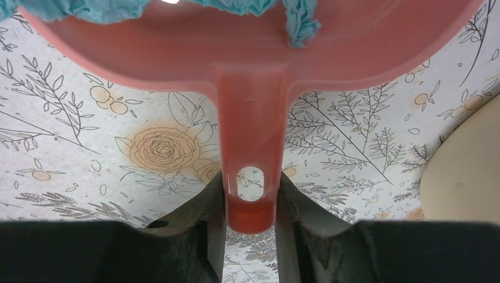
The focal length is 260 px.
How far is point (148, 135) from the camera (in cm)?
14.6
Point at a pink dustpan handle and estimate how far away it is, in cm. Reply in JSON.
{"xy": [252, 101], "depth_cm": 9.5}
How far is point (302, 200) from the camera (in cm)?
9.7
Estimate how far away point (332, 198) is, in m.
0.226
